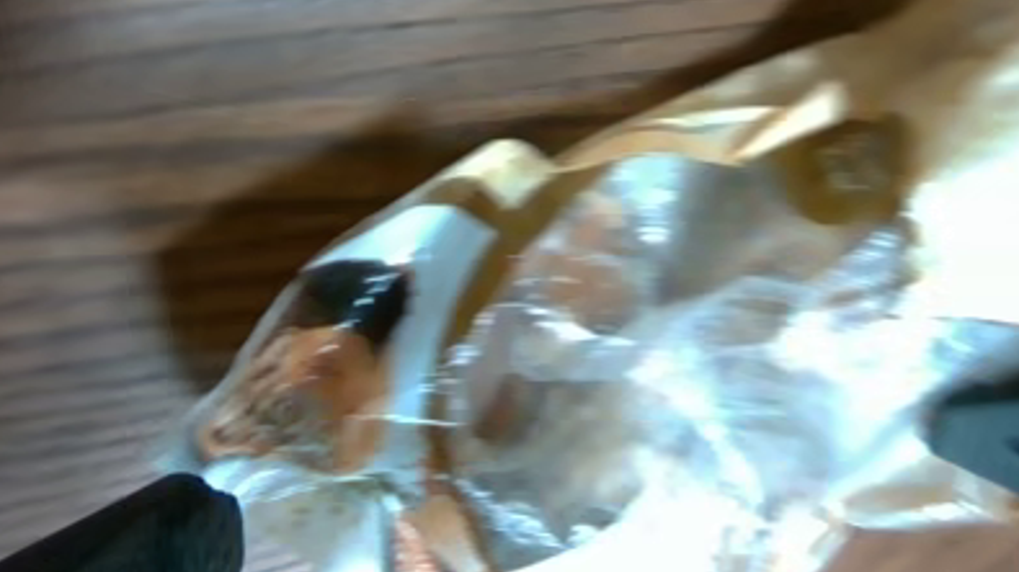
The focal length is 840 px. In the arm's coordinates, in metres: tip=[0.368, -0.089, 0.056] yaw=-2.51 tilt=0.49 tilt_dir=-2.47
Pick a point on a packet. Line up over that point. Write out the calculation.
Packet: pixel (561, 416)
Going straight down, the gripper lands at: (503, 357)
Gap right in the picture ≈ 0.008 m
Gap up in the picture ≈ -0.012 m
Picture right, in the arm's axes = (cos(yaw), sin(yaw)) = (cos(-2.51), sin(-2.51)) = (-0.807, -0.590)
Picture up, in the arm's axes = (-sin(yaw), cos(yaw)) = (0.590, -0.807)
Move = gap right · picture right + gap up · picture up = 0.008 · (-0.807, -0.590) + (-0.012) · (0.590, -0.807) = (-0.014, 0.005) m
New position = tip + move = (0.368, -0.089) + (-0.014, 0.005) = (0.354, -0.084) m
Length of the move = √((-0.014)² + 0.005²) = 0.015 m
Lined up to begin with (within 0.02 m)? 0.015 < 0.02, so yes
